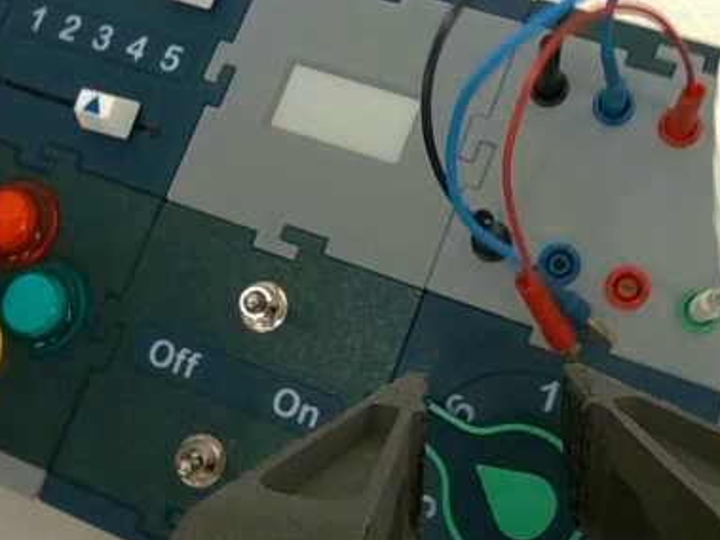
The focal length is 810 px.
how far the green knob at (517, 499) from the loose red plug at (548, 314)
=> 0.053 metres
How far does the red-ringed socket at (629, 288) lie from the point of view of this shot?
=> 0.246 metres
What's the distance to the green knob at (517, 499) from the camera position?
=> 0.224 metres
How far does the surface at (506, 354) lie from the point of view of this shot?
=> 0.254 metres
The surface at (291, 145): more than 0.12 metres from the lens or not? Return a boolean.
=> true
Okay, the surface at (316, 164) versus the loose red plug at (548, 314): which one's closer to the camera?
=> the loose red plug at (548, 314)
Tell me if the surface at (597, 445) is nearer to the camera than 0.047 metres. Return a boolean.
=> false
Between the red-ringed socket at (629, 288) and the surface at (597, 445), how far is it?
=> 0.143 metres
